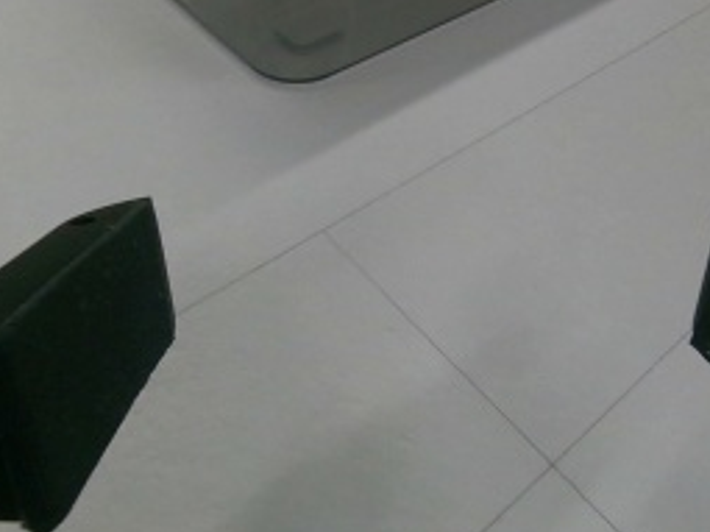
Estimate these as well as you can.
Work out whether point <171, 1> or point <210, 238> is the more distant one. Answer in a sentence. Of point <171, 1> and point <210, 238>, the one farther from the camera is point <171, 1>.
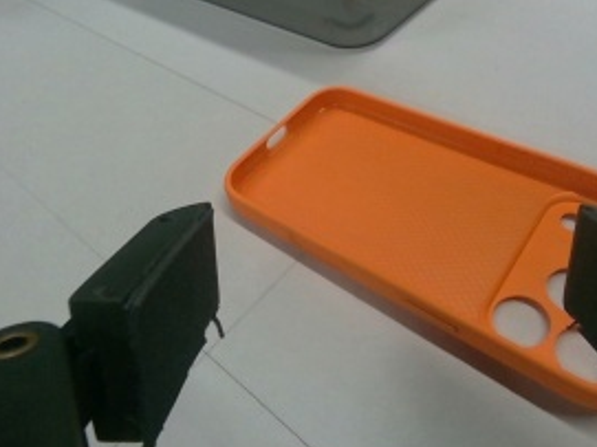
Work out whether point <465, 269> or point <223, 194> is the more distant one. Answer in a sentence. Of point <465, 269> and point <223, 194>, the one farther from the camera is point <223, 194>.
